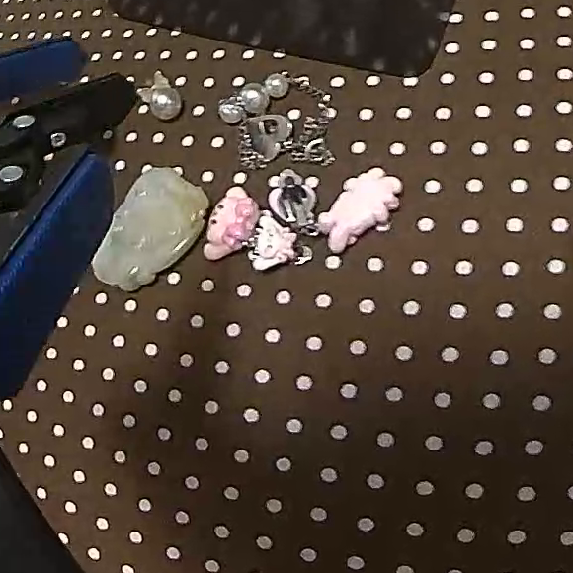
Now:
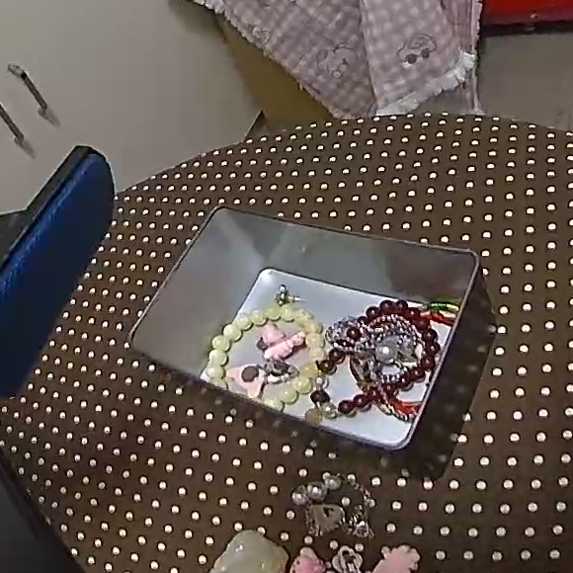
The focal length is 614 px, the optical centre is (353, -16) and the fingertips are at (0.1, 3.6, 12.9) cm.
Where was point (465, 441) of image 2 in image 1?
[460, 20]
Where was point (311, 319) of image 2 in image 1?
out of view
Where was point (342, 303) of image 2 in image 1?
out of view
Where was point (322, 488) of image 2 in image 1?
[262, 92]
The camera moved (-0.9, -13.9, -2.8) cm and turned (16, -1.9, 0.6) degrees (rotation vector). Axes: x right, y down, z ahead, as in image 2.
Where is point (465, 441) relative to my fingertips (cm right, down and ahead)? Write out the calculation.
Same point in image 1: (460, 20)
Lens distortion: too large to triangulate
Estimated depth ≈ 21.5 cm
Right of the camera ≈ 5.0 cm
Down from the camera ≈ 20.5 cm
From the fingertips = (right, down, depth) - fingertips = (5.0, 20.5, 21.5) - (0.1, 3.6, 12.9) = (4.9, 16.9, 8.6) cm
Between the fingers? no
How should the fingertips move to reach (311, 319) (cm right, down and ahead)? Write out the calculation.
Same point in image 1: out of view, so can't triangulate
Estimated depth ≈ 28.8 cm
Right of the camera ≈ -2.2 cm
Down from the camera ≈ 17.7 cm
From the fingertips = (right, down, depth) - fingertips = (-2.2, 17.7, 28.8) - (0.1, 3.6, 12.9) = (-2.3, 14.1, 15.9) cm
Between the fingers? no
